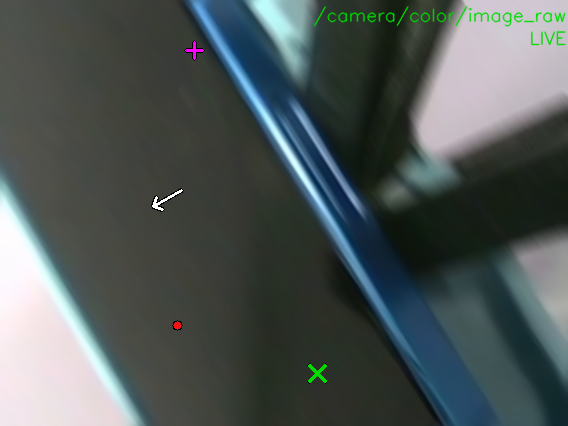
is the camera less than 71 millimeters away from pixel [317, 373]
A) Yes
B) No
B
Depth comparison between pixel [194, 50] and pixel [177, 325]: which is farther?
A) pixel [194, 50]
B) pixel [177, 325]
B
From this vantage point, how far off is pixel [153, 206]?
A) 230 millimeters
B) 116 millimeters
B
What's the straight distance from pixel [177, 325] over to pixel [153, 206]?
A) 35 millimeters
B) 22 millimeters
B
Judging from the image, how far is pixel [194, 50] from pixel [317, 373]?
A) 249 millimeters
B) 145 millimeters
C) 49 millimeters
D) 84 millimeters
C
